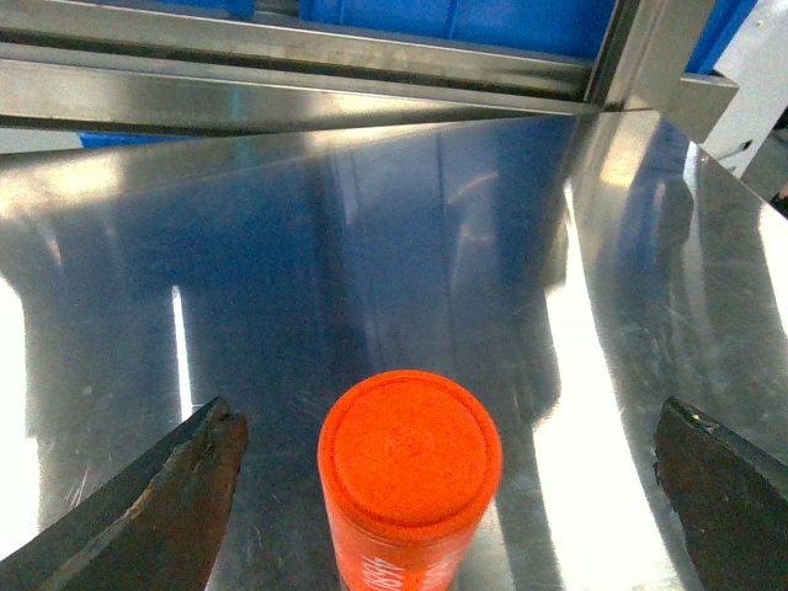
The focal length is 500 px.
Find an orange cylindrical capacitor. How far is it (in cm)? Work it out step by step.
Location: (410, 474)
Edges: (320, 480), (499, 480)
Apparent span = 499 - 320 = 179 px
True span ≈ 4.3 cm
Distance from the camera = focal length × true span / apparent span = 500 × 4.3 / 179 = 12.0 cm
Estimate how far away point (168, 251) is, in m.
0.30
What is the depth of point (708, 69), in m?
0.55
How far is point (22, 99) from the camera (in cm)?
35.9
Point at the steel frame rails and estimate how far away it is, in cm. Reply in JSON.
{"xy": [308, 73], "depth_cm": 42.5}
